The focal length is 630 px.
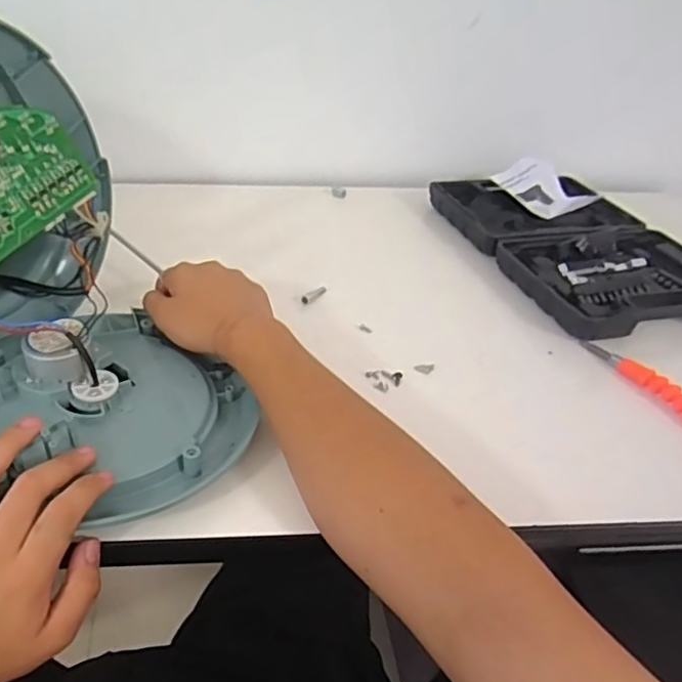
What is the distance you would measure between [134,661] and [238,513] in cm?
16.2

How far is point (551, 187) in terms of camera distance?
0.822 meters

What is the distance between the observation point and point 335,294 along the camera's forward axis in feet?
2.096

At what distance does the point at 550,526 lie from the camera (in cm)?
42.9

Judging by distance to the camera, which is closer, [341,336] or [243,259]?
[341,336]

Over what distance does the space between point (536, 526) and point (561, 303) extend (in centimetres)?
25.7

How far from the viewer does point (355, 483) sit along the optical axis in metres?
0.369

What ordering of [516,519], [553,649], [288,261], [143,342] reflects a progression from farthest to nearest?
1. [288,261]
2. [143,342]
3. [516,519]
4. [553,649]

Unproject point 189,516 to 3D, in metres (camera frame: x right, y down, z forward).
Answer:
(-0.100, 0.116, 0.396)

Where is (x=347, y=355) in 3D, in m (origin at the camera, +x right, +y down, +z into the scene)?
(0.004, 0.015, 0.563)

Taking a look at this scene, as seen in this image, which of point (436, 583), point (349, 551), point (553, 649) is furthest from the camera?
point (349, 551)

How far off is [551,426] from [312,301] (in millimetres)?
246

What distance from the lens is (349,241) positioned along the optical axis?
0.751 m

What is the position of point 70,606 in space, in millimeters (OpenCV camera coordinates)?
(-160, 157, 341)

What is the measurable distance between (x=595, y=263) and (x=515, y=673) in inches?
20.64

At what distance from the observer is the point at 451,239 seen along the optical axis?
2.491ft

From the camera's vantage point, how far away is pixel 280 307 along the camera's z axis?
2.014 ft

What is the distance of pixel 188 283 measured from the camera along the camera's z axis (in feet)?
1.648

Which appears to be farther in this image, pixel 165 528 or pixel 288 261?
pixel 288 261

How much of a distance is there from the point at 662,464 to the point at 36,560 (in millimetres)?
442

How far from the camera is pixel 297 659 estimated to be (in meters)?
0.459

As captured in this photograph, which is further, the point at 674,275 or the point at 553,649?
the point at 674,275

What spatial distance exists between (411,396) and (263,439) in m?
0.139
